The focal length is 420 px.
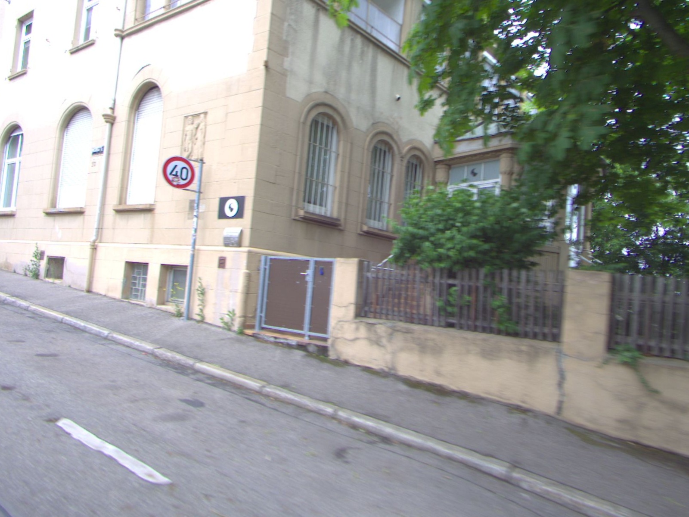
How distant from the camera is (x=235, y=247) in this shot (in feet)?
25.5

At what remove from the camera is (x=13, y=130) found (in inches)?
550

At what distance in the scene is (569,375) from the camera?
4.58m

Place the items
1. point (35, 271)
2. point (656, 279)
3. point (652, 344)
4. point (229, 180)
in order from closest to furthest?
1. point (652, 344)
2. point (656, 279)
3. point (229, 180)
4. point (35, 271)

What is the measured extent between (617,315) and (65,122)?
546 inches

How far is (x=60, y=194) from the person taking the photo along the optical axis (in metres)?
12.2

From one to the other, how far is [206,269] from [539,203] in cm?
588

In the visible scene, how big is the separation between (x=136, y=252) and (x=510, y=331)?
25.9ft

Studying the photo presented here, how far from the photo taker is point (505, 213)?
198 inches

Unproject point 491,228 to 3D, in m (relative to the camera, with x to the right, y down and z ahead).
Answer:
(1.80, -0.35, 5.12)

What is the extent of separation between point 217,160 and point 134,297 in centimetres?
375

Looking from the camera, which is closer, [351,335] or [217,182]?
[351,335]

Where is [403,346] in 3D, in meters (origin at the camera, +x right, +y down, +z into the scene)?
(0.81, 1.15, 5.74)

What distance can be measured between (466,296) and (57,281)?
35.3 feet

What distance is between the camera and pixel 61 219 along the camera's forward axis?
38.0 ft

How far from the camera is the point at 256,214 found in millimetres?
7779

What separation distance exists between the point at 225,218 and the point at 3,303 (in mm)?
5091

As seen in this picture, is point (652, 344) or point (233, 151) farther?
point (233, 151)

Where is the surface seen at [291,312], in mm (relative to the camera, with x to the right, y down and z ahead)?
(-886, 877, 7176)

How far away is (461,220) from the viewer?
5376mm

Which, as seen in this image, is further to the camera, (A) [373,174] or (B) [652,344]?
(A) [373,174]

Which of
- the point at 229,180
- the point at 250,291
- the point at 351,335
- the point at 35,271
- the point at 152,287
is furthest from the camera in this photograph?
the point at 35,271

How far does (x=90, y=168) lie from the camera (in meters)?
11.0
